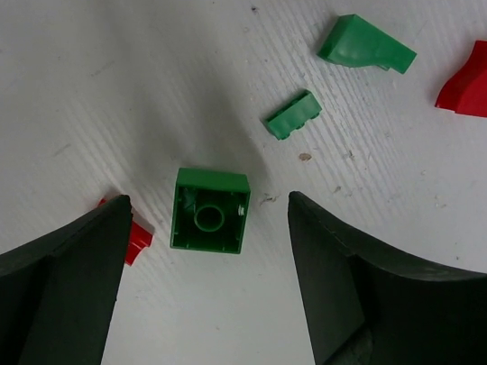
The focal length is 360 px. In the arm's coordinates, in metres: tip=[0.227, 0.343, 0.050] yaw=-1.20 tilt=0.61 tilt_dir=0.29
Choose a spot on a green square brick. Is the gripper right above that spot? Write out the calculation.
Green square brick: at (209, 211)
Going straight down, the gripper lands at: (209, 196)
Error right in the picture ≈ 0.000 m
Error up in the picture ≈ -0.010 m
Picture right, in the arm's axes = (cos(yaw), sin(yaw)) = (cos(-1.20), sin(-1.20)) = (0.362, -0.932)
Picture up, in the arm's axes = (-sin(yaw), cos(yaw)) = (0.932, 0.362)
Move = error right · picture right + error up · picture up = 0.000 · (0.362, -0.932) + (-0.010) · (0.932, 0.362) = (-0.009, -0.004) m
New position = tip + move = (0.227, 0.343) + (-0.009, -0.004) = (0.218, 0.339) m
Length of the move = √((-0.009)² + (-0.004)²) = 0.010 m
Lined up (within 0.02 m)? 0.010 < 0.02, so yes
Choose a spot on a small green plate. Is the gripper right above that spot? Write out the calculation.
Small green plate: at (292, 114)
Going straight down, the gripper lands at: (209, 196)
Error right in the picture ≈ 0.038 m
Error up in the picture ≈ 0.032 m
Picture right, in the arm's axes = (cos(yaw), sin(yaw)) = (cos(-1.20), sin(-1.20)) = (0.362, -0.932)
Picture up, in the arm's axes = (-sin(yaw), cos(yaw)) = (0.932, 0.362)
Move = error right · picture right + error up · picture up = 0.038 · (0.362, -0.932) + 0.032 · (0.932, 0.362) = (0.044, -0.024) m
New position = tip + move = (0.227, 0.343) + (0.044, -0.024) = (0.271, 0.319) m
Length of the move = √(0.044² + (-0.024)²) = 0.050 m
Lined up (within 0.02 m)? 0.050 ≥ 0.02, so no
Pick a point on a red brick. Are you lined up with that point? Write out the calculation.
Red brick: at (137, 238)
Going straight down, the gripper lands at: (209, 196)
Error right in the picture ≈ -0.035 m
Error up in the picture ≈ -0.027 m
Picture right, in the arm's axes = (cos(yaw), sin(yaw)) = (cos(-1.20), sin(-1.20)) = (0.362, -0.932)
Picture up, in the arm's axes = (-sin(yaw), cos(yaw)) = (0.932, 0.362)
Move = error right · picture right + error up · picture up = -0.035 · (0.362, -0.932) + (-0.027) · (0.932, 0.362) = (-0.038, 0.023) m
New position = tip + move = (0.227, 0.343) + (-0.038, 0.023) = (0.189, 0.366) m
Length of the move = √((-0.038)² + 0.023²) = 0.044 m
Lined up (within 0.02 m)? 0.044 ≥ 0.02, so no
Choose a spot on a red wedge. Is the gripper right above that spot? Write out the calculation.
Red wedge: at (477, 79)
Going straight down, the gripper lands at: (209, 196)
Error right in the picture ≈ 0.114 m
Error up in the picture ≈ 0.047 m
Picture right, in the arm's axes = (cos(yaw), sin(yaw)) = (cos(-1.20), sin(-1.20)) = (0.362, -0.932)
Picture up, in the arm's axes = (-sin(yaw), cos(yaw)) = (0.932, 0.362)
Move = error right · picture right + error up · picture up = 0.114 · (0.362, -0.932) + 0.047 · (0.932, 0.362) = (0.085, -0.089) m
New position = tip + move = (0.227, 0.343) + (0.085, -0.089) = (0.312, 0.254) m
Length of the move = √(0.085² + (-0.089)²) = 0.123 m
Lined up (within 0.02 m)? 0.123 ≥ 0.02, so no
